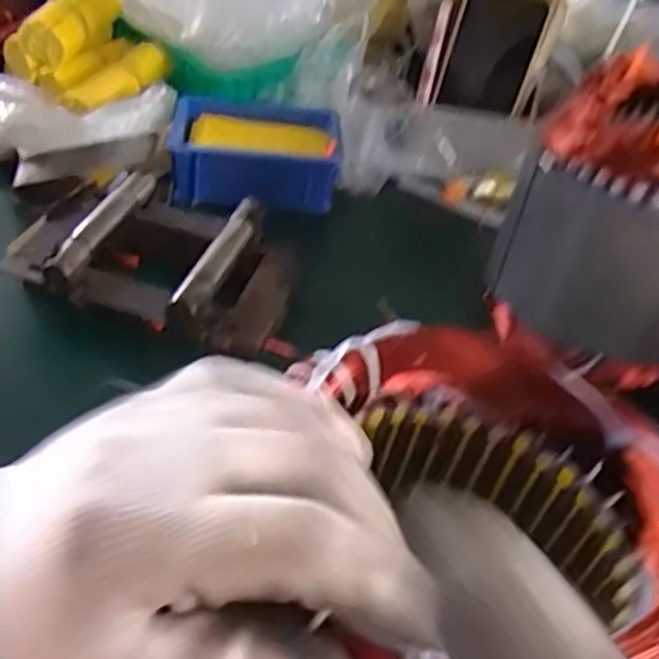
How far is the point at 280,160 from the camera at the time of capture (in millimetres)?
634

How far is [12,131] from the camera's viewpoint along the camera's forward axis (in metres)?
0.61

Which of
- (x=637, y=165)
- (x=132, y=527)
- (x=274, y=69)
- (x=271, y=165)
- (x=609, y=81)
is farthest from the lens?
(x=274, y=69)

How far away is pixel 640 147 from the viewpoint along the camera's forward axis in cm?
46.8

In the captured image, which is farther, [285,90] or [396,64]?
[396,64]

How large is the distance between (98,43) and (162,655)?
27.75 inches

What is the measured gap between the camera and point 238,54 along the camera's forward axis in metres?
0.69

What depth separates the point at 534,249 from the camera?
1.728 ft

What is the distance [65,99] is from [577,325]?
48.6cm

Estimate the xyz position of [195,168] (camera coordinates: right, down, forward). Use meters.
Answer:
(-0.117, -0.134, 0.621)

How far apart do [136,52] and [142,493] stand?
63.8 cm

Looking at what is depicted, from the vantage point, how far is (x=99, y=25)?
724 millimetres

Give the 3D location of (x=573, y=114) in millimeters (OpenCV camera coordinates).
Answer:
(141, -127, 493)

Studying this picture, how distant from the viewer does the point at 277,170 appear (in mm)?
642

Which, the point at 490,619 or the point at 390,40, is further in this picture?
the point at 390,40

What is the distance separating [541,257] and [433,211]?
0.23m

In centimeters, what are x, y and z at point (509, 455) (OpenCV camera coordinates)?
(6.3, 4.7, 28.0)

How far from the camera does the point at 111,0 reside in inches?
28.37

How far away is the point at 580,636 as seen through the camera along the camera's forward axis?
103 mm

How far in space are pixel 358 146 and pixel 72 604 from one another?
1.884ft

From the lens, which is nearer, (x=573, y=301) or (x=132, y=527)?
(x=132, y=527)

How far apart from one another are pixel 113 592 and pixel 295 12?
608mm

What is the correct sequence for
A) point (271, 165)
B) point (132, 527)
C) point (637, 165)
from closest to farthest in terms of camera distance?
point (132, 527)
point (637, 165)
point (271, 165)
